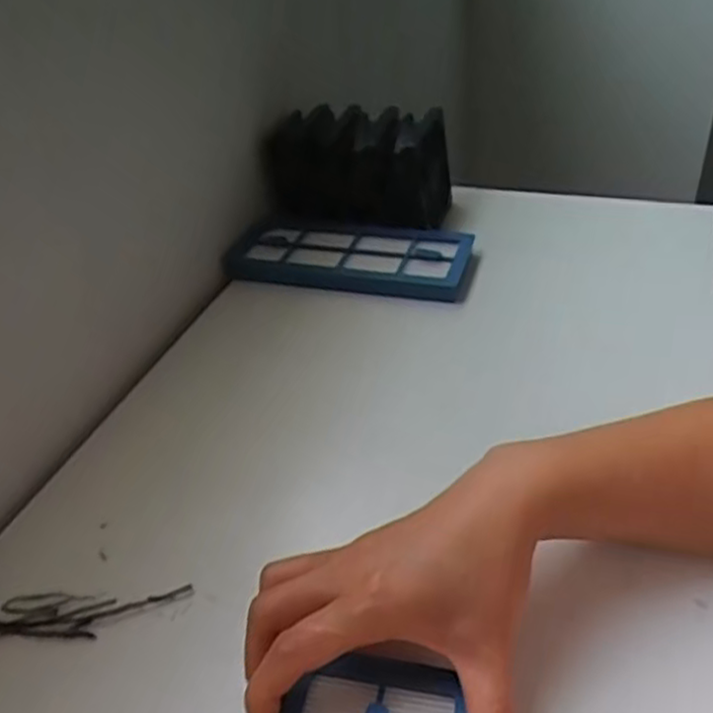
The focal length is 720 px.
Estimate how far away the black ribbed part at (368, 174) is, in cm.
67.7
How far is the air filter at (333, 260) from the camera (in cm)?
63.4
